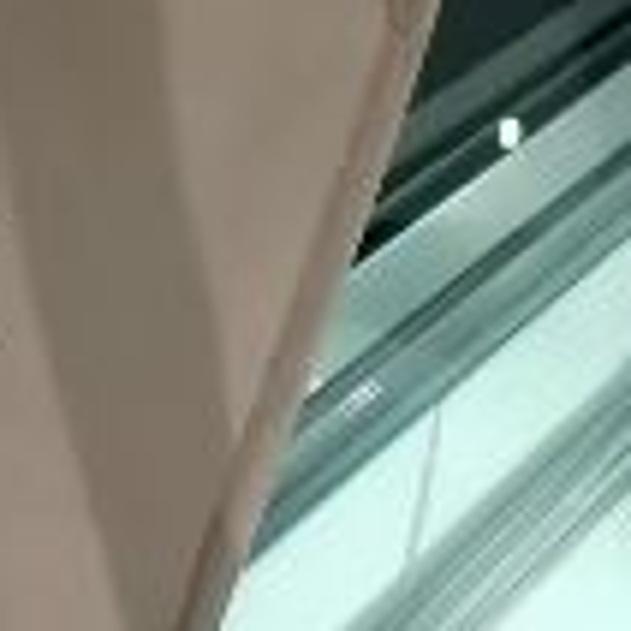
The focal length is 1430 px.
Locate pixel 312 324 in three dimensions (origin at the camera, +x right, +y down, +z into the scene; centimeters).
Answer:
(-0.1, 0.2, 38.6)

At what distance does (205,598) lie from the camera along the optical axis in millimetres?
371

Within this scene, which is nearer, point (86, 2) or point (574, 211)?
point (86, 2)

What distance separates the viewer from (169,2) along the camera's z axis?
346mm

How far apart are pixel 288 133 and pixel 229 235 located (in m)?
0.032

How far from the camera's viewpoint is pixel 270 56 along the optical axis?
14.51 inches

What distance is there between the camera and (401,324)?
0.418 meters

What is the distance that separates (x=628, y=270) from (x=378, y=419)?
0.125m

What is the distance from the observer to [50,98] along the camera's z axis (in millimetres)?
326

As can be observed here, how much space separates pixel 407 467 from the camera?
425 mm

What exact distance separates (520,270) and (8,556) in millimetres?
196

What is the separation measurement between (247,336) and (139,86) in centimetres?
7.0

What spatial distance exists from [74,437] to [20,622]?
46 mm

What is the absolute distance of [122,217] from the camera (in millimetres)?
342

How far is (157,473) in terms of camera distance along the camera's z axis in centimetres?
35.6

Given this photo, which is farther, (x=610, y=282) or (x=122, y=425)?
(x=610, y=282)

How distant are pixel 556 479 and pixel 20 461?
207mm

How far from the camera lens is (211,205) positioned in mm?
359

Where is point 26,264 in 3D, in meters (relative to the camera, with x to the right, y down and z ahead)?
(-0.065, -0.011, 0.325)

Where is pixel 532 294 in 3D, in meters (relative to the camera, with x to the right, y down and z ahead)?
(0.069, -0.006, 0.457)

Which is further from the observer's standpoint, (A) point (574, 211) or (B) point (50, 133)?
(A) point (574, 211)
